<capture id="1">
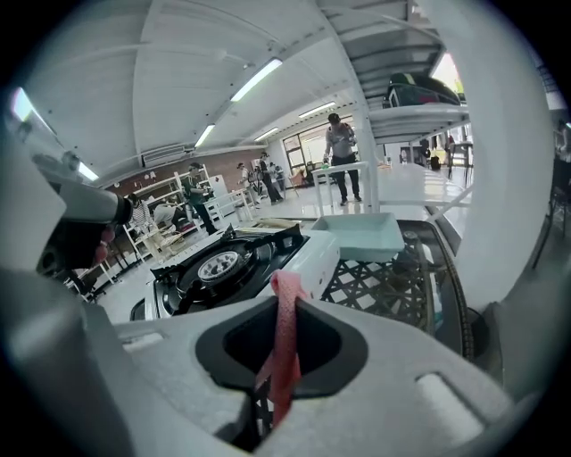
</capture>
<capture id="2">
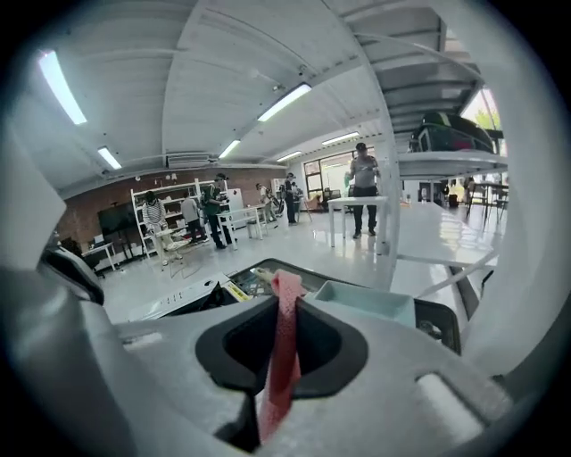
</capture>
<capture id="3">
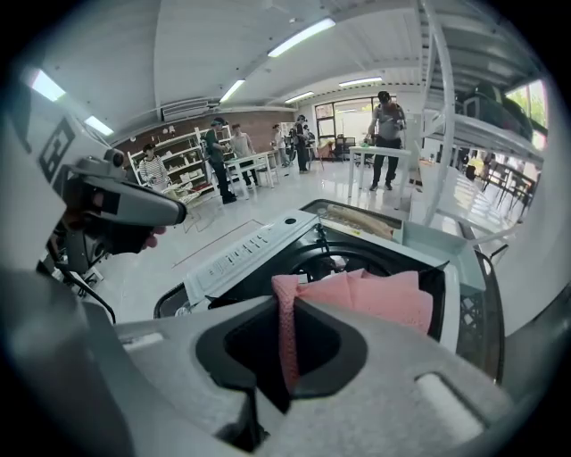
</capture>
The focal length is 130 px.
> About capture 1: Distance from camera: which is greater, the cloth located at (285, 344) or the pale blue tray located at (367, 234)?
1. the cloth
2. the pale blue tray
2
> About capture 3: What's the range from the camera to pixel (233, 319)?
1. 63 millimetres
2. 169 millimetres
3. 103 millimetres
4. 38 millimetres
1
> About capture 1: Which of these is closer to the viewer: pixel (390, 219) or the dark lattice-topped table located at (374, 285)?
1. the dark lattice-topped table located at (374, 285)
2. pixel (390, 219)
1
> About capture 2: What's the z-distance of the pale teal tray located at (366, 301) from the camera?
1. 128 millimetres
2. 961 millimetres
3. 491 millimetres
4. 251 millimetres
4
